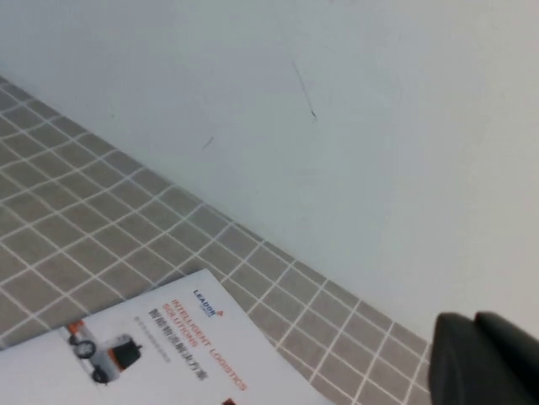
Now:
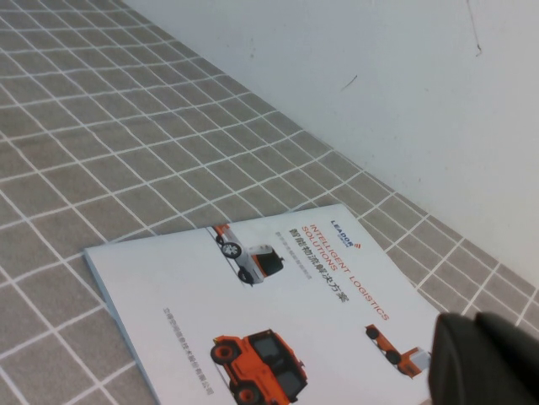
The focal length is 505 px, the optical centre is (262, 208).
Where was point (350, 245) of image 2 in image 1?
[213, 314]
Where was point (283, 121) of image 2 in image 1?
[152, 179]
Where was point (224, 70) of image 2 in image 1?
[87, 128]
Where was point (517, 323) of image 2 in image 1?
[371, 362]
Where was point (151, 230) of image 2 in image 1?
[1, 342]
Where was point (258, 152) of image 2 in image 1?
[122, 222]
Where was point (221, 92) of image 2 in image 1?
[84, 156]
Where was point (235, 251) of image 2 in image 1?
[89, 350]
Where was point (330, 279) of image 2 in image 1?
[190, 357]
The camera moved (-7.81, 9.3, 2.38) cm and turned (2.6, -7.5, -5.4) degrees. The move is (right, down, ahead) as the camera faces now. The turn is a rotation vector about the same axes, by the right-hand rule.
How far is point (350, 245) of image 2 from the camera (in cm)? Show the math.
In image 1: (213, 314)
Lens distortion: small
Without the rotation = (213, 314) rotated by (-2.6, 7.5, 5.4) degrees = (268, 336)
Disparity in y = 336 - 245 = 91 px
Pixels from centre = 336 - 208 = 128 px
Depth = (focal length · move down - pixels from centre · move ahead) / disparity = (505 · 9.3 - 128 · 2.38) / 91 = (4696.5 - 304.64) / 91 = 4391.86 / 91 = 48.3 cm
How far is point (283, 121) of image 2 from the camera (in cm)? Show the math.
In image 1: (152, 179)
Lens distortion: small
Without the rotation = (152, 179) rotated by (-2.6, 7.5, 5.4) degrees = (222, 195)
Disparity in y = 195 - 121 = 74 px
Pixels from centre = 195 - 208 = -13 px
Depth = (focal length · move down - pixels from centre · move ahead) / disparity = (505 · 9.3 - (-13) · 2.38) / 74 = (4696.5 - (-30.94)) / 74 = 4727.44 / 74 = 63.9 cm
